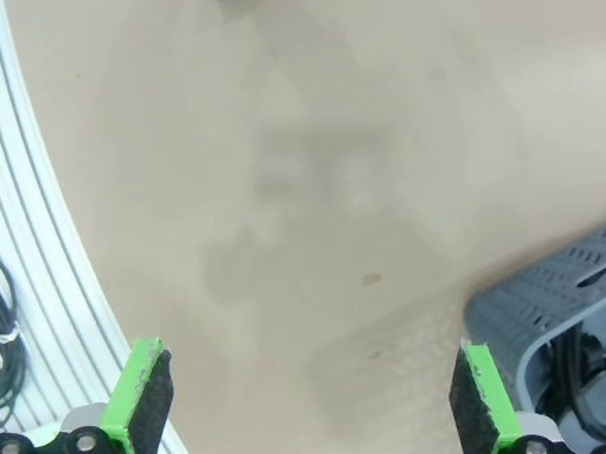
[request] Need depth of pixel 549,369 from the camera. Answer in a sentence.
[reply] It's 13.6in away.
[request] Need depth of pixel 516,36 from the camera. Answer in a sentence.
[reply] It's 13.5in away.
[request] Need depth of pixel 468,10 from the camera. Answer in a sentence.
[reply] It's 13.4in away.
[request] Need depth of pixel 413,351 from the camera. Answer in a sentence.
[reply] It's 14.5in away.
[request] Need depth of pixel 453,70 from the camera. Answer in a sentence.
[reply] It's 13.6in away.
